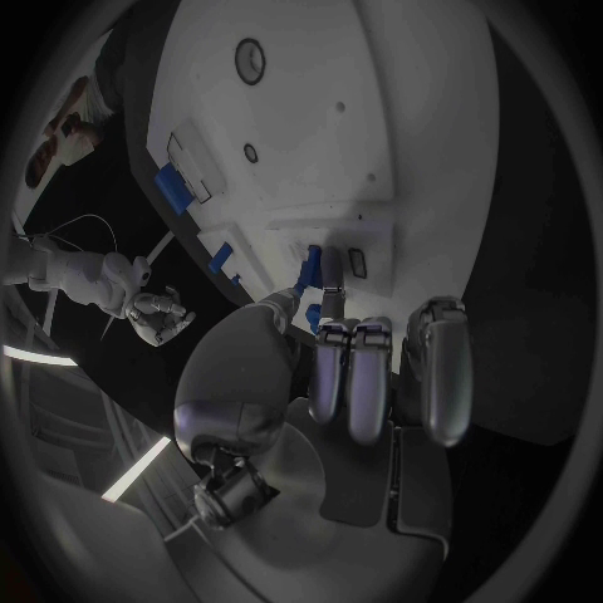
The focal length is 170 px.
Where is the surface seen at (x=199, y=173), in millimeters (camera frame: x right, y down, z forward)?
(-103, -101, 132)

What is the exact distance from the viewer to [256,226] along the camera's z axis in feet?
0.592

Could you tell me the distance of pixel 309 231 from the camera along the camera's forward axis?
0.419 feet

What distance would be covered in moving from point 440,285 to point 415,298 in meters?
0.025

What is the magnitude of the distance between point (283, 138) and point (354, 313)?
0.498ft

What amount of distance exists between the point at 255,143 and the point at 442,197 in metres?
0.114

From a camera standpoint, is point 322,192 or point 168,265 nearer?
point 322,192

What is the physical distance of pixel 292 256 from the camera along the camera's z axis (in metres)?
0.167

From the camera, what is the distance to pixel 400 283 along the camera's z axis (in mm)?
119

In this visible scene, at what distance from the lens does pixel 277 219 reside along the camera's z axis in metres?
0.153

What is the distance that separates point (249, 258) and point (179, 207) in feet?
0.406

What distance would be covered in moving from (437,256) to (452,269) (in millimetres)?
12

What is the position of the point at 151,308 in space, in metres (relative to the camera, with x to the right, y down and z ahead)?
(-0.308, 0.010, 0.265)

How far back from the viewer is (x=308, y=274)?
0.442 ft

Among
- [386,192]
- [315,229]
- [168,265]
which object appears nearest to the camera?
[386,192]

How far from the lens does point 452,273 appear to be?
0.084m

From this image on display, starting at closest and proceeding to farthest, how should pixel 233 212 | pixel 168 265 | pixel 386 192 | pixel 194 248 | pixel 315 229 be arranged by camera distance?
pixel 386 192, pixel 315 229, pixel 233 212, pixel 194 248, pixel 168 265

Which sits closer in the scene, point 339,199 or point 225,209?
point 339,199

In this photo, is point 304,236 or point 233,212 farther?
point 233,212

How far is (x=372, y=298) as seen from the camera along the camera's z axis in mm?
151

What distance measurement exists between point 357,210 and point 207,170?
14.5 cm

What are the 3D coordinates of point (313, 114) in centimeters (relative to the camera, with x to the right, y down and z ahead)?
(0.4, -7.4, 6.5)

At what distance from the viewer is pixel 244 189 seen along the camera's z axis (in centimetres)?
14.6
